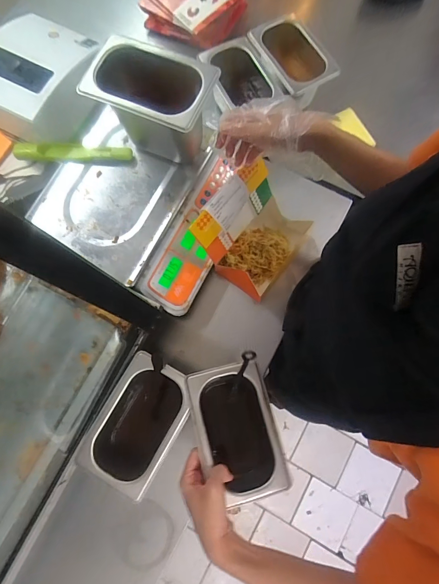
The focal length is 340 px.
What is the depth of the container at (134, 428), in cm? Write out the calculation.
Edge pixels: (173, 368), (105, 482)
Real size ≈ 20.1 cm
Apparent size = √((173 − 105)² + (482 − 368)²) = 133 px
Distance = focal length × real size ÷ apparent size = 340 × 20.1 ÷ 133 = 51.4 cm
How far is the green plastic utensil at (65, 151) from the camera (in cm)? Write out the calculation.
Edge pixels: (12, 152), (133, 154)
Real size ≈ 21.4 cm
Apparent size = √((133 − 12)² + (154 − 152)²) = 121 px
Distance = focal length × real size ÷ apparent size = 340 × 21.4 ÷ 121 = 60.1 cm
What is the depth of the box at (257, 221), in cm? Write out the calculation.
Edge pixels: (264, 161), (199, 245)
Real size ≈ 19.0 cm
Apparent size = √((264 − 199)² + (245 − 161)²) = 106 px
Distance = focal length × real size ÷ apparent size = 340 × 19.0 ÷ 106 = 60.9 cm
